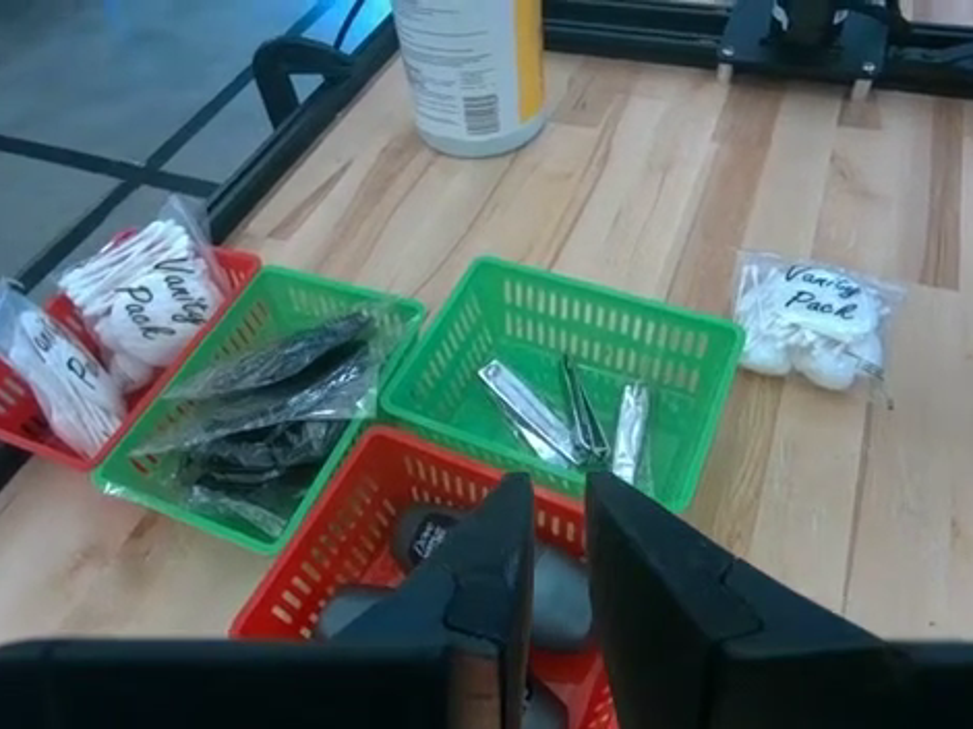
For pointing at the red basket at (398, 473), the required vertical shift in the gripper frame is down.
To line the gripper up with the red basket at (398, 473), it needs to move 63 mm left.
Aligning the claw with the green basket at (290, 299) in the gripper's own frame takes 139 mm left and 36 mm down.
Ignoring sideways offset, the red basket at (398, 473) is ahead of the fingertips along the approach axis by 196 mm.
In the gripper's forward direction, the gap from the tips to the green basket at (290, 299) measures 293 mm.
